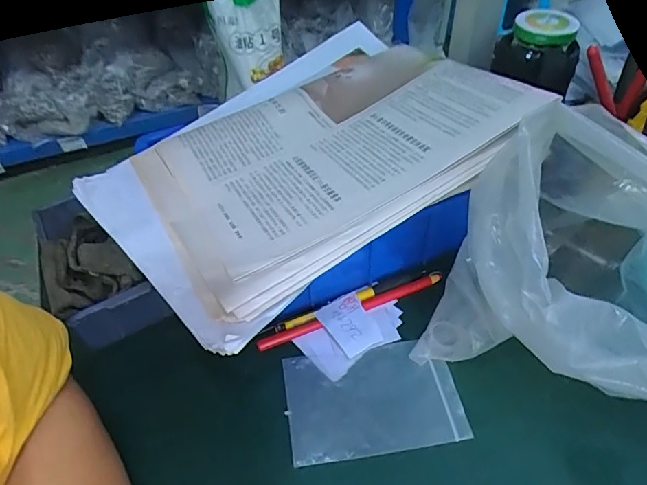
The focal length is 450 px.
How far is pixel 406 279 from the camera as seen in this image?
0.395 meters

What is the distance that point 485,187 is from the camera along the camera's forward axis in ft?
0.910

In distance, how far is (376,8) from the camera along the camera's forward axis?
144.1cm

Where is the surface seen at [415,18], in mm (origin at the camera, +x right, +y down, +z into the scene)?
(291, -706, 1430)

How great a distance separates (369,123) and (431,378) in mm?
200

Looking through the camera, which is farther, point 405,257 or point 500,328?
point 405,257

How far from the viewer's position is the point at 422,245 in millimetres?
388

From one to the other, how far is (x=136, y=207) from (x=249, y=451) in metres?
0.214

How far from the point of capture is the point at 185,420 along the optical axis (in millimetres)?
324

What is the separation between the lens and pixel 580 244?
14.60 inches

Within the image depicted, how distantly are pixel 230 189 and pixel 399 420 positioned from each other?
21.2cm

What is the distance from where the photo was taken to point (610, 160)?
0.849 feet

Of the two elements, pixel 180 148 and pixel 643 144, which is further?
pixel 180 148

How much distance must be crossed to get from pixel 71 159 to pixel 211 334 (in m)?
2.483

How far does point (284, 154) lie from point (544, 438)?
283 mm

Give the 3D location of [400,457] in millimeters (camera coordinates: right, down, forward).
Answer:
(52, 145, 307)

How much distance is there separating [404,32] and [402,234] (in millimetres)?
1293

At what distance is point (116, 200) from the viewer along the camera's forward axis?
385mm

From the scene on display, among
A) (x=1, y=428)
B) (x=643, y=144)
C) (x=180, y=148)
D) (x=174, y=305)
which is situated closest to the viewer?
(x=1, y=428)

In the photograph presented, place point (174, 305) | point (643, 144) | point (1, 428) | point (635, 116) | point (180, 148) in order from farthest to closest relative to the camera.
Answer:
point (180, 148)
point (635, 116)
point (174, 305)
point (643, 144)
point (1, 428)

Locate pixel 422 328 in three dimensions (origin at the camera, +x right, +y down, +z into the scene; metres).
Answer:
(0.079, 0.068, 0.361)

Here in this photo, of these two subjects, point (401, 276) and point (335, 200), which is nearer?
point (335, 200)

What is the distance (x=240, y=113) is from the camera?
40.7cm
